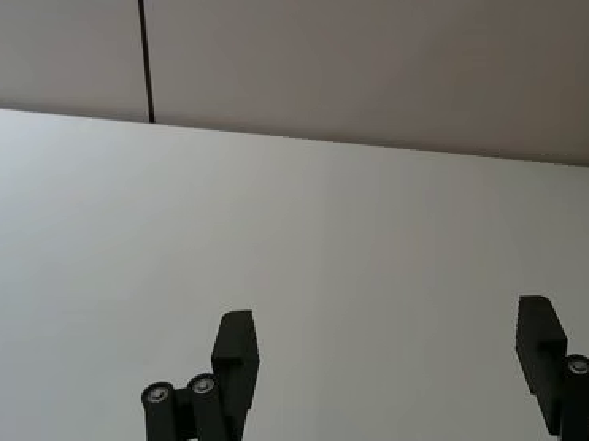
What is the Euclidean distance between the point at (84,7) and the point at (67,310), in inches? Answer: ~9.6 inches.
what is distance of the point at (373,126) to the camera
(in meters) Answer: ~0.538 meters.
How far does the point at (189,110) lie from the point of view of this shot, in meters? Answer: ~0.552 meters.
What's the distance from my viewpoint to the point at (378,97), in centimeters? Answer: ~51.8 centimeters.
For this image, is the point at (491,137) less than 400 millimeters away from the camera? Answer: No.
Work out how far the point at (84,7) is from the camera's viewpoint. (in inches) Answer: ~19.7 inches.
